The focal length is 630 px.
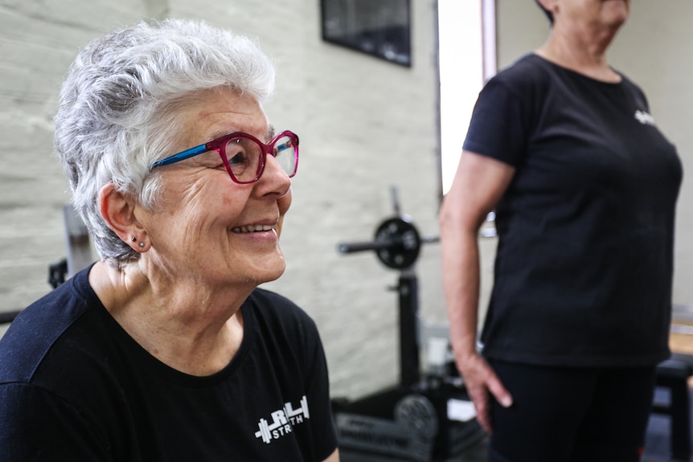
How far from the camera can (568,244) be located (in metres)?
1.10

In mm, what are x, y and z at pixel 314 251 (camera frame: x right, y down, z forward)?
(-150, 98, 2959)

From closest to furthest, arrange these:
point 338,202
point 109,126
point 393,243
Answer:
1. point 109,126
2. point 393,243
3. point 338,202

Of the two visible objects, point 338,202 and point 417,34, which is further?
point 417,34

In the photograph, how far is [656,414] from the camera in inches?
121

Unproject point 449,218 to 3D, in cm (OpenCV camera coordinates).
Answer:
(20, -2, 121)

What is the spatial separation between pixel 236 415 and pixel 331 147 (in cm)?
238

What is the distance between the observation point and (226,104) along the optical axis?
0.78 m

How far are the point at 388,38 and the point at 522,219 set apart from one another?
2.55m

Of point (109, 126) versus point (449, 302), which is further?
point (449, 302)

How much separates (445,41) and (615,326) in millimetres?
3277

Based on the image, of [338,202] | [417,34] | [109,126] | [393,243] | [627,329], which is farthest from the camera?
[417,34]

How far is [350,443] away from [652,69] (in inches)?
137

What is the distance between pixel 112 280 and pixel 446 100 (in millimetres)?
3452

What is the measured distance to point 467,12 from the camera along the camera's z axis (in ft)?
15.0

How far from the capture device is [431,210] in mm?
3873

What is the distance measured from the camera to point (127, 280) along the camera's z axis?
2.61 ft

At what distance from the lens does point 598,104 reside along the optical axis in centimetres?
115

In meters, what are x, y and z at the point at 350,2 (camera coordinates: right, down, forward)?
(0.02, -1.15, 3.17)

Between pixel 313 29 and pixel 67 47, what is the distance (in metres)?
1.34

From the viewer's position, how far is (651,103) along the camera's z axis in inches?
176

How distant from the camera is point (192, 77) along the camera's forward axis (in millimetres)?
752

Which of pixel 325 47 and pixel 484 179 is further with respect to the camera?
pixel 325 47
